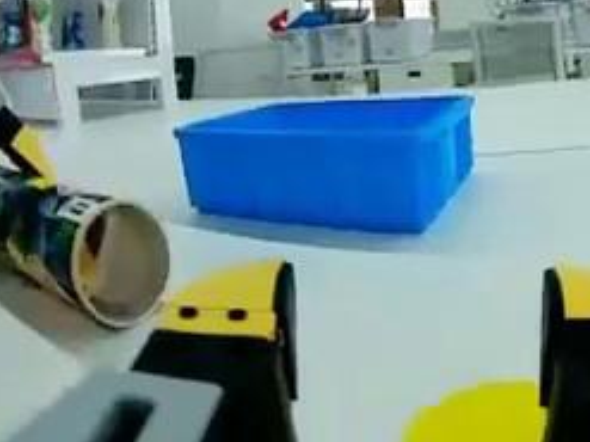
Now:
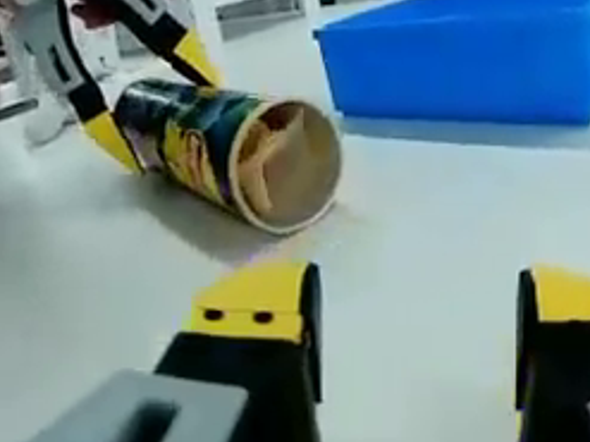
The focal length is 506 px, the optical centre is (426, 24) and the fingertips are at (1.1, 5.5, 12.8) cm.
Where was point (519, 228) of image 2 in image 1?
[353, 323]
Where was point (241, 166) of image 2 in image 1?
[83, 255]
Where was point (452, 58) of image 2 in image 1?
[298, 167]
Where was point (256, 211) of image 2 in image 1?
[94, 301]
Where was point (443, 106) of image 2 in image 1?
[287, 210]
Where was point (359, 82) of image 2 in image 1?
[213, 179]
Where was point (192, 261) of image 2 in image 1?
[34, 342]
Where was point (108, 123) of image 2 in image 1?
out of view
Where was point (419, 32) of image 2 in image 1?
[267, 140]
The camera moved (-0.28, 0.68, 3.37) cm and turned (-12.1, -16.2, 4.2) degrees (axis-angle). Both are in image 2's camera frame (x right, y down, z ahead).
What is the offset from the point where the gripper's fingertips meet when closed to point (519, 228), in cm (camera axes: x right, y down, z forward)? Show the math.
Same point in image 1: (353, 323)
Lens distortion: too large to triangulate
Estimated depth ≈ 20.4 cm
Right of the camera ≈ 4.0 cm
Down from the camera ≈ 8.8 cm
Offset = (right, down, depth) - fingertips = (4.0, 8.8, 20.4) - (1.1, 5.5, 12.8) = (2.9, 3.3, 7.6) cm
Would the fingertips close on that exact spot? no
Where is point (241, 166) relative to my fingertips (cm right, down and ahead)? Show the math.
Same point in image 1: (83, 255)
Lens distortion: too large to triangulate
Estimated depth ≈ 22.2 cm
Right of the camera ≈ -8.8 cm
Down from the camera ≈ 6.7 cm
Offset = (right, down, depth) - fingertips = (-8.8, 6.7, 22.2) - (1.1, 5.5, 12.8) = (-9.9, 1.2, 9.4) cm
Would the fingertips close on that exact spot? no
